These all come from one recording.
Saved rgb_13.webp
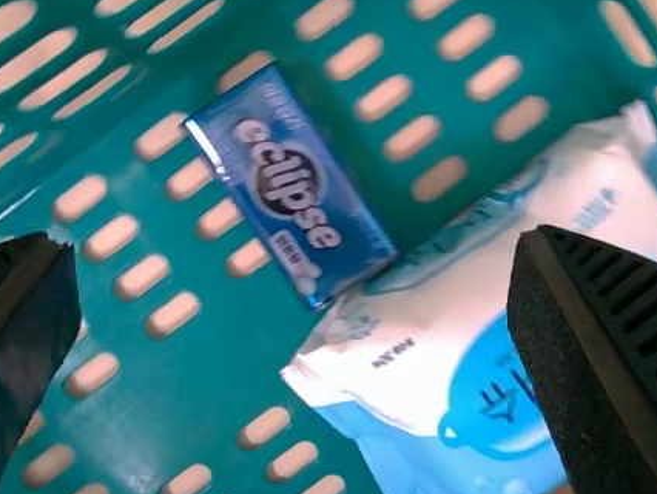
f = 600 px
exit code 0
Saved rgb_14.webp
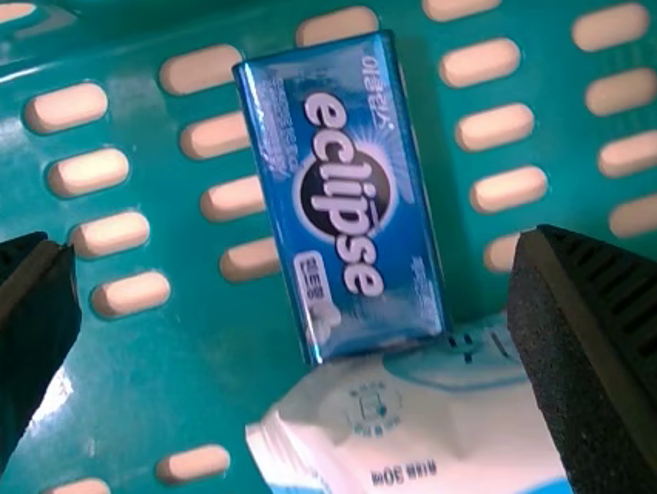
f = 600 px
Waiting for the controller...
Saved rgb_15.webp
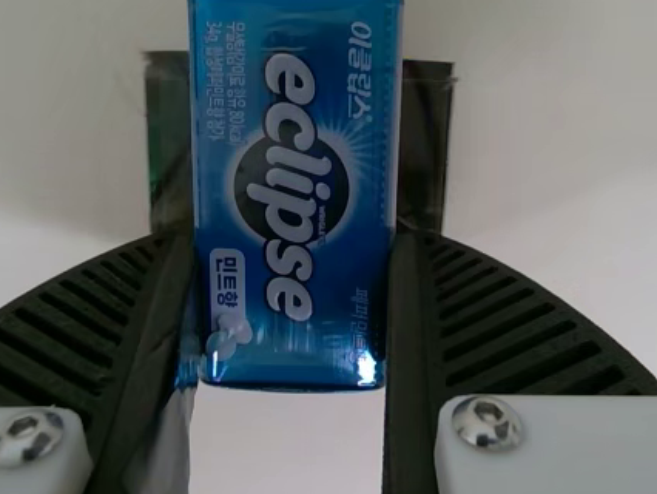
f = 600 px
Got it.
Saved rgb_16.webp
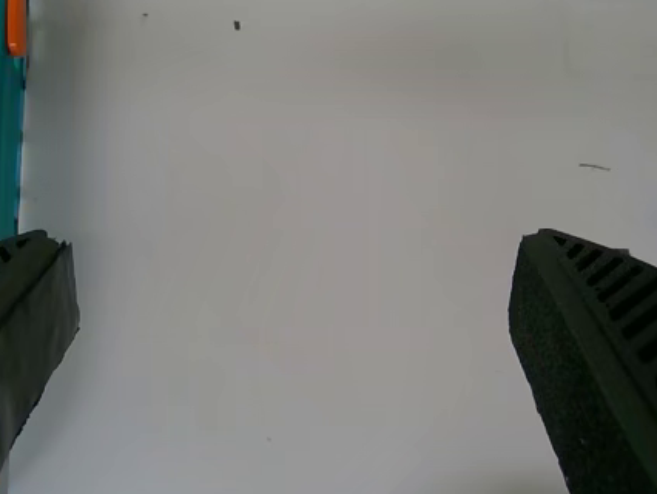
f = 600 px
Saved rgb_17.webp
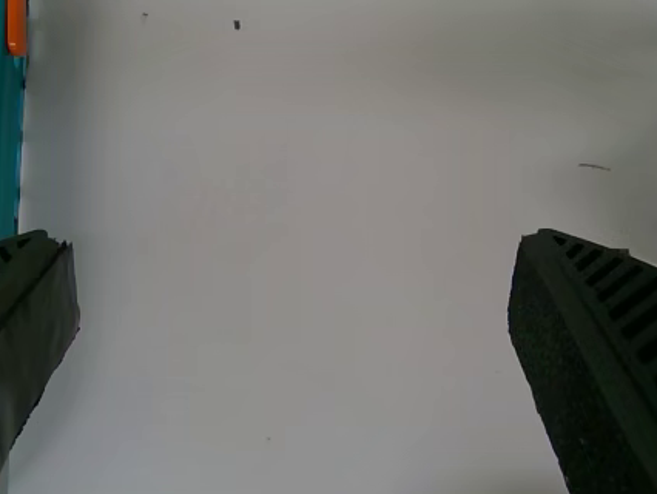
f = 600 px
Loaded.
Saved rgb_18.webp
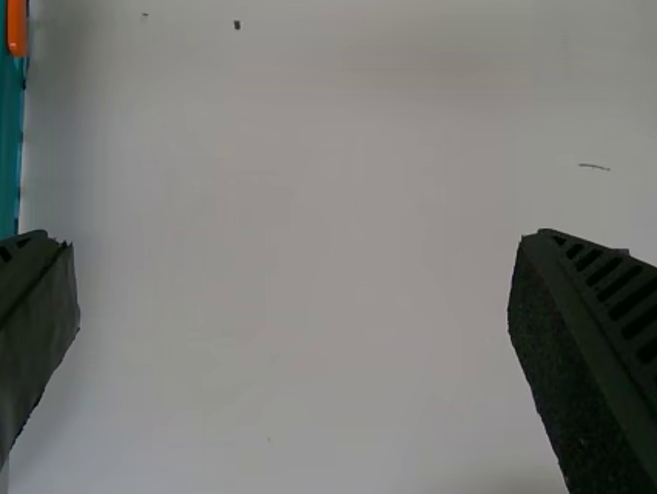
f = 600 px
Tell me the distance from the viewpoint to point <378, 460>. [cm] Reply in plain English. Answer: The estimated depth of point <378, 460> from the camera is 36.4 centimeters.
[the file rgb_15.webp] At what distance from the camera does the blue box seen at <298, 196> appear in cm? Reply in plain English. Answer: The blue box seen at <298, 196> has a depth from the camera of 11.2 centimeters.
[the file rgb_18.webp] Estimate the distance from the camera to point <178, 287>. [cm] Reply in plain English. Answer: Point <178, 287> lies at roughly 36.0 centimeters from the camera.
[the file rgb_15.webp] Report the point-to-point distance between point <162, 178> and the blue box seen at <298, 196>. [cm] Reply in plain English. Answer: Going straight from point <162, 178> to the blue box seen at <298, 196> covers 4.1 centimeters.
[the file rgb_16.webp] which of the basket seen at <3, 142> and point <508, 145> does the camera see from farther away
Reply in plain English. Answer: Of the two, the basket seen at <3, 142> and point <508, 145>, the farther is point <508, 145>.
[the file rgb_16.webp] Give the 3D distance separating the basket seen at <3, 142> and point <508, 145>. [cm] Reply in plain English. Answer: Point <508, 145> lies at a distance from the basket seen at <3, 142> of about 30.2 centimeters.
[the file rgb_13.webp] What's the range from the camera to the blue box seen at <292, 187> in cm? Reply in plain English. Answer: The distance between the lens and the blue box seen at <292, 187> is 19.8 centimeters.
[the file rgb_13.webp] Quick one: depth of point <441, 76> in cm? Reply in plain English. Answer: In camera coordinates, point <441, 76> has a depth of 21.5 centimeters.
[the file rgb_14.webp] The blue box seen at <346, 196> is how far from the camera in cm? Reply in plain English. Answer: The camera is separated from the blue box seen at <346, 196> by 14.5 centimeters.
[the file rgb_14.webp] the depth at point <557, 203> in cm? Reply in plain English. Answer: In camera coordinates, point <557, 203> has a depth of 16.9 centimeters.
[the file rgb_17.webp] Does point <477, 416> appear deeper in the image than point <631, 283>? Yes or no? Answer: Yes
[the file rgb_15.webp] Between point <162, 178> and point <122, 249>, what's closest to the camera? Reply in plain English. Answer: Comparing point <162, 178> and point <122, 249>, the smaller distance from the camera belongs to point <122, 249>.
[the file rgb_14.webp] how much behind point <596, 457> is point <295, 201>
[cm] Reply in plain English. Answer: Seen from the camera, point <295, 201> lies further off than point <596, 457> by about 6.3 centimeters.
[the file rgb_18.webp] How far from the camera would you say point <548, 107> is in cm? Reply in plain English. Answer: Point <548, 107> appears at a camera distance of 40.3 centimeters.
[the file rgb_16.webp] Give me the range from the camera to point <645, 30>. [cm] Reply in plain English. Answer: Seen from the camera, point <645, 30> lies at a depth of 41.9 centimeters.
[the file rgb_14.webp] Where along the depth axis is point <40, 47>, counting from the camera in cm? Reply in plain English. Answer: From the lens, point <40, 47> is about 14.4 centimeters away.
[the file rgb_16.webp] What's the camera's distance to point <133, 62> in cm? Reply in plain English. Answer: The distance from the camera to point <133, 62> comes out to 37.0 centimeters.
